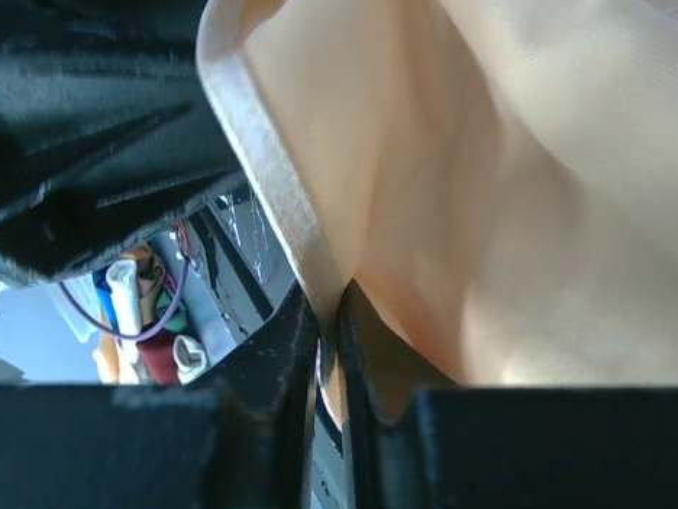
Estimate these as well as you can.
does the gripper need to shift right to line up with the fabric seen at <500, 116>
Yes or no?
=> yes
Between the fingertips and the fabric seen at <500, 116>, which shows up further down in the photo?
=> the fingertips
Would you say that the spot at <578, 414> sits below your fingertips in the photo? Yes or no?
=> yes
